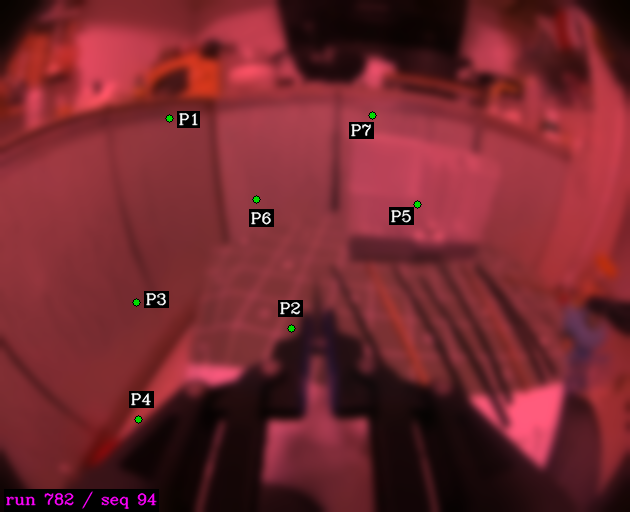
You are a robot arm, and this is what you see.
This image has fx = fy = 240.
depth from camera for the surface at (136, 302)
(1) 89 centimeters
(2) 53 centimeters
2
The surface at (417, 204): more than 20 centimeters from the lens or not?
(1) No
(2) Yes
2
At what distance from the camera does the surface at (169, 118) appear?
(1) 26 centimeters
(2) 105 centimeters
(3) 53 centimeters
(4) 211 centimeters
3
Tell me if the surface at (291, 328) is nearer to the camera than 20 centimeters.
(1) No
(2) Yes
1
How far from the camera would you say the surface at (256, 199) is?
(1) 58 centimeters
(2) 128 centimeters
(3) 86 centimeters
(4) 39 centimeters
3
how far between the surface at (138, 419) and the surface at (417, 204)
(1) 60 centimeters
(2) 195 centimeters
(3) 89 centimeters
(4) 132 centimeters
3
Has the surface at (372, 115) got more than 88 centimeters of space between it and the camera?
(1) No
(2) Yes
1
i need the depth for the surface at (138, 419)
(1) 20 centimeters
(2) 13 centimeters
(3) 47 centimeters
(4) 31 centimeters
3
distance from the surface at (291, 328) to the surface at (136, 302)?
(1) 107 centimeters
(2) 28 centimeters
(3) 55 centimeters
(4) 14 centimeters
3
